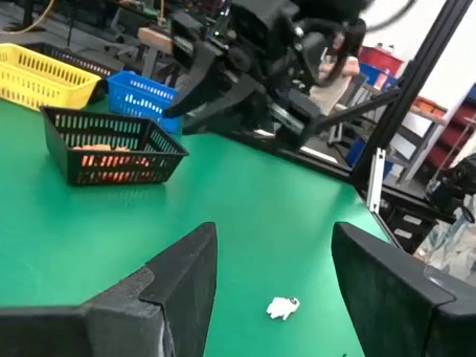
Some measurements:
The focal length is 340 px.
> need to line the fingers up with the black bin at (116, 157), which way, left or right? Tell me briefly.
For the black bin at (116, 157), it's left.
> Estimate depth: the black bin at (116, 157). Tell me briefly.
The black bin at (116, 157) sits about 405 mm away.
